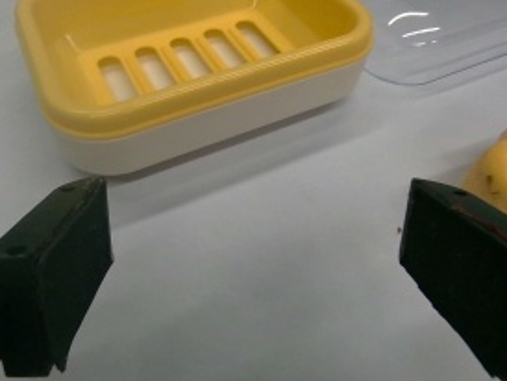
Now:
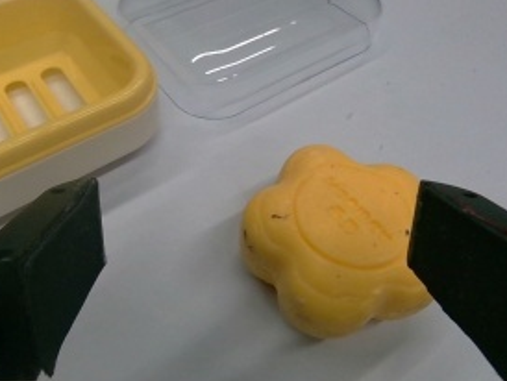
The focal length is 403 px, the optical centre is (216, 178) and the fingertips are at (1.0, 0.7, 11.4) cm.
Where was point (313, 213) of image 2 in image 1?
out of view
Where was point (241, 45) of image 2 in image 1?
[434, 15]
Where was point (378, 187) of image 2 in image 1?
out of view
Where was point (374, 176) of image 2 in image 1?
out of view
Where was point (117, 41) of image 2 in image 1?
out of view
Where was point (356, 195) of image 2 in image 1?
out of view
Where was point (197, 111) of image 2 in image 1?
[386, 75]
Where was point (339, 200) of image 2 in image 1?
out of view
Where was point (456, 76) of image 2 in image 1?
out of view
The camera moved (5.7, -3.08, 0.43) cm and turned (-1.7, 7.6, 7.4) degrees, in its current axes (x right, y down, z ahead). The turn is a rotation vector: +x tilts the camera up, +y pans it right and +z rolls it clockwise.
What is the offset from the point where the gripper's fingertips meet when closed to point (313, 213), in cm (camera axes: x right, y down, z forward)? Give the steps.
In image 1: out of view, so can't triangulate
Estimated depth: about 12.3 cm
Right of the camera = (x - centre x) * depth / focal length = (313 - 216) * 12.3 / 403 = 3.0 cm
Down from the camera = (y - centre y) * depth / focal length = (213 - 178) * 12.3 / 403 = 1.1 cm
Offset = (right, down, depth) - fingertips = (3.0, 1.1, 12.3) - (1.0, 0.7, 11.4) = (2.0, 0.4, 0.9) cm
Would the fingertips close on that exact spot? maybe
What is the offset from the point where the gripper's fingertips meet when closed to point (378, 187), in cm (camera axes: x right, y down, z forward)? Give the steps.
In image 1: out of view, so can't triangulate
Estimated depth: about 12.9 cm
Right of the camera = (x - centre x) * depth / focal length = (378 - 216) * 12.9 / 403 = 5.2 cm
Down from the camera = (y - centre y) * depth / focal length = (187 - 178) * 12.9 / 403 = 0.3 cm
Offset = (right, down, depth) - fingertips = (5.2, 0.3, 12.9) - (1.0, 0.7, 11.4) = (4.2, -0.4, 1.5) cm
Would the fingertips close on that exact spot? no
